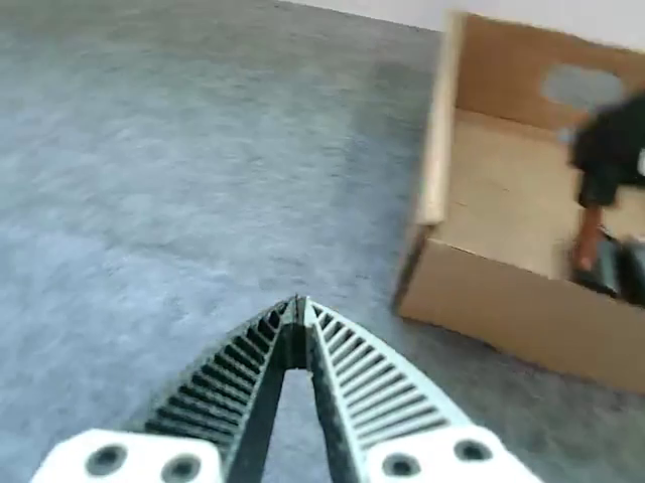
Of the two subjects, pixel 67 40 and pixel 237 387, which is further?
pixel 67 40

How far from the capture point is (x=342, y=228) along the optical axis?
237 mm

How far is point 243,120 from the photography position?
0.276 meters

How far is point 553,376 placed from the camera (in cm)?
20.0

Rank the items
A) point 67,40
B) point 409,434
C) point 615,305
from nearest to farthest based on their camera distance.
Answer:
point 409,434
point 615,305
point 67,40

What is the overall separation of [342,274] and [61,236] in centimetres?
13.1

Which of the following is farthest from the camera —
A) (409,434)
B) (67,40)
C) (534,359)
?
(67,40)

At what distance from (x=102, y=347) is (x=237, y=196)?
0.317 feet

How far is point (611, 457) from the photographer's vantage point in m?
0.185

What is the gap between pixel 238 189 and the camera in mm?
242

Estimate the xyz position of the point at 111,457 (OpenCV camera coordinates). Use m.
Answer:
(-0.032, 0.035, 0.072)

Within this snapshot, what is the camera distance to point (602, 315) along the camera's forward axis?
160 mm

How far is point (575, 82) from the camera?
1.154 ft

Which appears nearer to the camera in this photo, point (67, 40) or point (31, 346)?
point (31, 346)

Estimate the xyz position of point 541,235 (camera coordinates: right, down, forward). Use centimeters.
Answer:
(12.0, 0.0, 24.3)

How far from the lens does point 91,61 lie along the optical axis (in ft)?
0.934

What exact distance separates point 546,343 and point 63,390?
0.188 m

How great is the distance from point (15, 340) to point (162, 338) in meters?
0.057

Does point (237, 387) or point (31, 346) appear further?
point (31, 346)

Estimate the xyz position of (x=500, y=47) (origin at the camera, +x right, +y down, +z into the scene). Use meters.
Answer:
(0.107, -0.109, 0.266)

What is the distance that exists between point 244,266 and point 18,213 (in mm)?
110

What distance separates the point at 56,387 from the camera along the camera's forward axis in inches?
6.79

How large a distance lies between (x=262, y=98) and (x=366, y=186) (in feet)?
0.302
